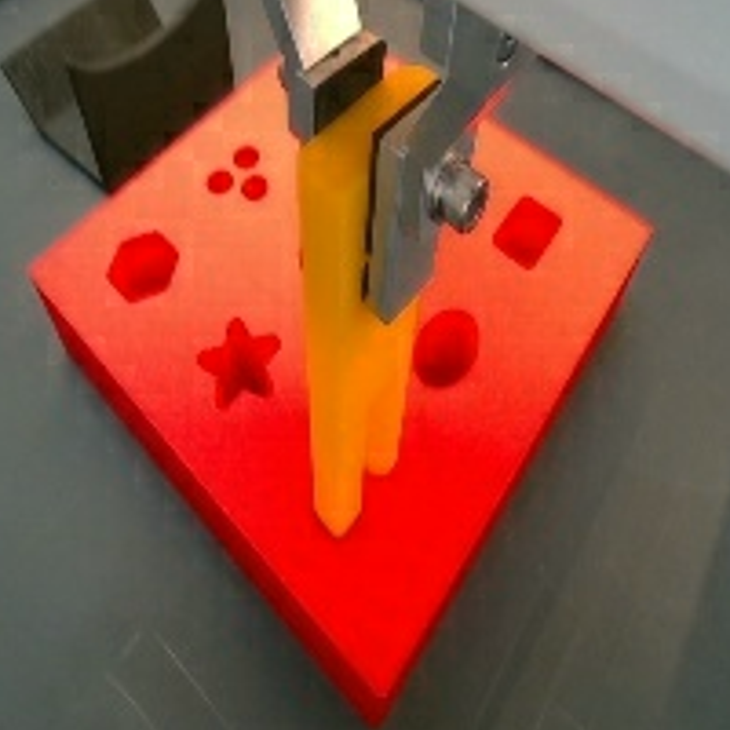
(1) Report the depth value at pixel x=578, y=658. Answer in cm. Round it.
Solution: 25 centimeters
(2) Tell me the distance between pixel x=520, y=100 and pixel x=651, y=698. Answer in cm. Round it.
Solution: 31 centimeters
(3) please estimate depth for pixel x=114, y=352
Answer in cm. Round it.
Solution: 26 centimeters
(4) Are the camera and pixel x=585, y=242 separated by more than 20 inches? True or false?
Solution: false
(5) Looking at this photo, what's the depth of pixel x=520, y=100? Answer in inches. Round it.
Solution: 17 inches
